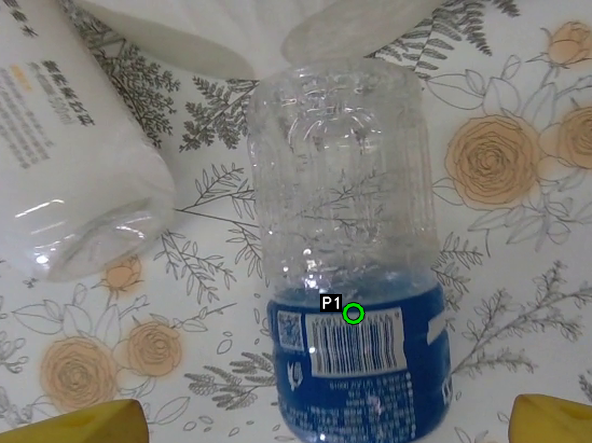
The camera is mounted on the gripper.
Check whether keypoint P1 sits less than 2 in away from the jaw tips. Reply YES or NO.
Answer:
YES
